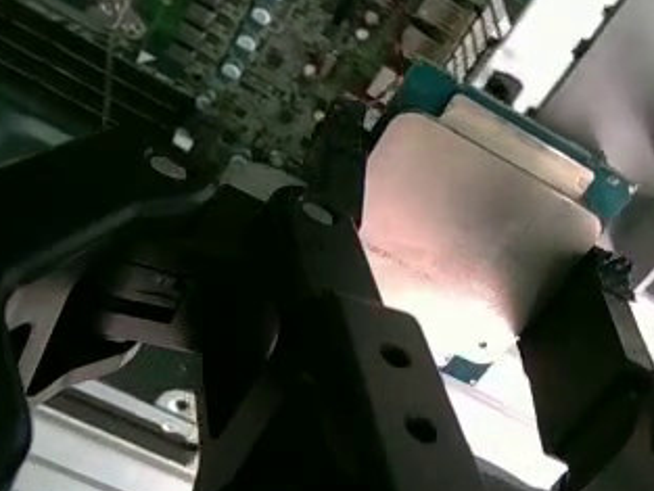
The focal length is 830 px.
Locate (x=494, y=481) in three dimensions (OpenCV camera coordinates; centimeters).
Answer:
(1.7, 2.4, 8.3)

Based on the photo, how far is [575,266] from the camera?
5.69 inches

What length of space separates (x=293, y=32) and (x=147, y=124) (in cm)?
8.2

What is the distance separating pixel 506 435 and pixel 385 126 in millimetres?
406

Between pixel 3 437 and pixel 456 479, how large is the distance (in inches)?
1.49

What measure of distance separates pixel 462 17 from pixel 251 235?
0.814 feet

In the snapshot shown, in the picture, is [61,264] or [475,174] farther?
[475,174]

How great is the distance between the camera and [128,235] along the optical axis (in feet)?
0.333

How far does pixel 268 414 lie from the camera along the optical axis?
0.091 metres

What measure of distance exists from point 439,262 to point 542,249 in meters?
0.018

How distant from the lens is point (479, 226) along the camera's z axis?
0.141 meters

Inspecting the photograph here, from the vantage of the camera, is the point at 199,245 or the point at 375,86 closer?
the point at 199,245

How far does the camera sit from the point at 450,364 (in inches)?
6.31

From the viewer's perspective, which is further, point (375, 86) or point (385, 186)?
point (375, 86)

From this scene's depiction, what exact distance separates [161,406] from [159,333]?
0.616ft

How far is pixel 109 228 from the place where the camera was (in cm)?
9.6

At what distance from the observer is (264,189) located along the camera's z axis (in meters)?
0.122

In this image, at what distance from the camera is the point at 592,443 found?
123 millimetres

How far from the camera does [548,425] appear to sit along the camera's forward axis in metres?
0.134

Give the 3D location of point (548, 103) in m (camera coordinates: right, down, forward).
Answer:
(0.105, -0.067, 0.389)

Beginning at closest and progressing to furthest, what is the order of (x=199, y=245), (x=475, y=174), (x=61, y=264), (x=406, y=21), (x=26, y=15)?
(x=61, y=264) → (x=199, y=245) → (x=475, y=174) → (x=406, y=21) → (x=26, y=15)

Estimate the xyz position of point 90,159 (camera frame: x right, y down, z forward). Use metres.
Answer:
(-0.028, -0.010, 0.104)

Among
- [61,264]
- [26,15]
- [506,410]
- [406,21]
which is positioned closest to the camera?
[61,264]
